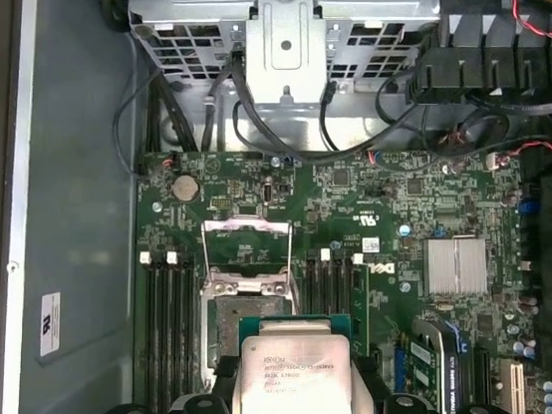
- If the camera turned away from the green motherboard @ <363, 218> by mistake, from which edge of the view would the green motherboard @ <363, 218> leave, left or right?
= right
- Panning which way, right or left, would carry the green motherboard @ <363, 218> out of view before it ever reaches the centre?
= left
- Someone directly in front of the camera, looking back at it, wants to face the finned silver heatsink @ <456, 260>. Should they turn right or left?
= left
